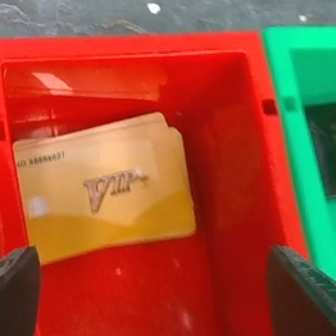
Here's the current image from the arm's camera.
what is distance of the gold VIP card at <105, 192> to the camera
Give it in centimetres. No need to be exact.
It's 27 cm away.
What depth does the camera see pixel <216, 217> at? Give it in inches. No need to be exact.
It's roughly 11 in from the lens.
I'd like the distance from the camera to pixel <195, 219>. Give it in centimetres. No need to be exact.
Close to 29 cm.
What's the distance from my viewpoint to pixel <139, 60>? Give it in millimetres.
It's about 224 mm away.
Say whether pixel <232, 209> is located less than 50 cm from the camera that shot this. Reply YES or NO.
YES
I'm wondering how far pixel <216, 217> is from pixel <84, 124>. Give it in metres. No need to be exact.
Close to 0.08 m.
